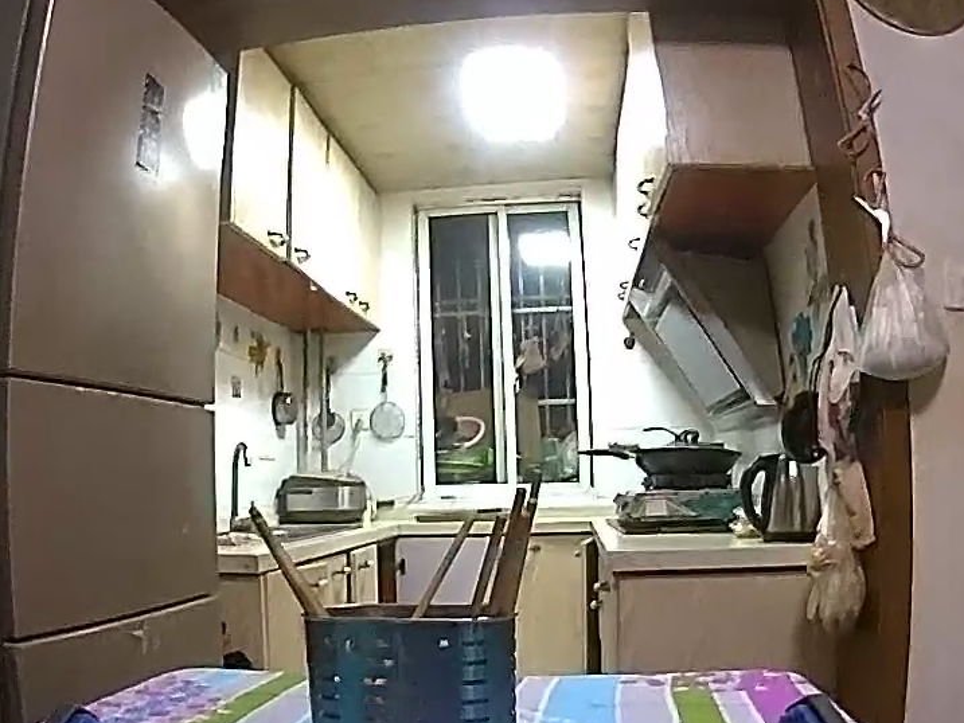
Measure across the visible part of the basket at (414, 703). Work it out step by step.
Actual size ≈ 14.2 cm
Opposite edges: (311, 708), (514, 708)
Size in pixels = 514 - 311 = 203 px
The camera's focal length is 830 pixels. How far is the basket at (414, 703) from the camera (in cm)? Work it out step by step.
Depth = focal length * actual size / size in pixels = 830 * 14.2 / 203 = 58.1 cm
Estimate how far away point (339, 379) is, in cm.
380.9
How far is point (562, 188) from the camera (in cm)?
372.4
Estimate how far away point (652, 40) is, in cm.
177.1
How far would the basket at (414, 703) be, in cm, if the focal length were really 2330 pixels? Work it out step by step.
Depth = focal length * actual size / size in pixels = 2330 * 14.2 / 203 = 163.0 cm
